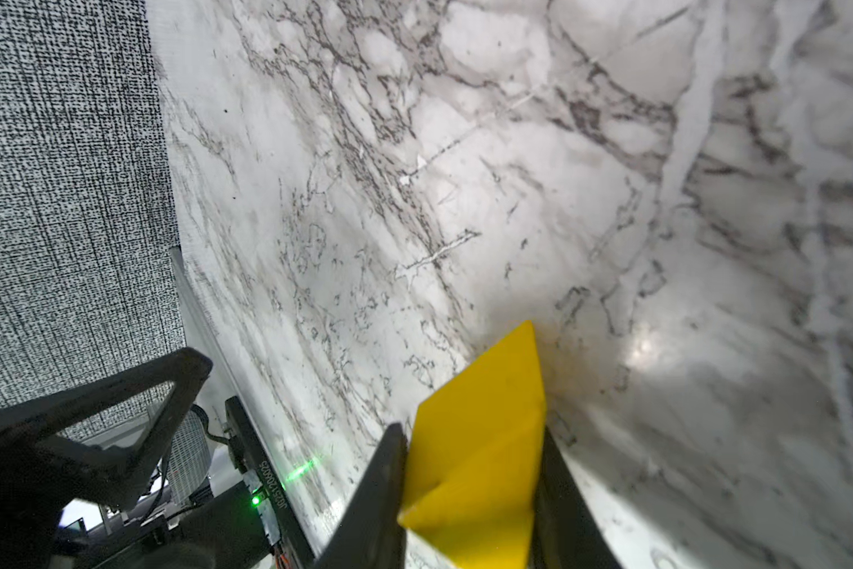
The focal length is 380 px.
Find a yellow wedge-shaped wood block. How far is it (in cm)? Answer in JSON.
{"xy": [477, 434], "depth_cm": 7.4}
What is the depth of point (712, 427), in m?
0.070
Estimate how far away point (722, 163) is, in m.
0.061
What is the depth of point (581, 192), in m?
0.079
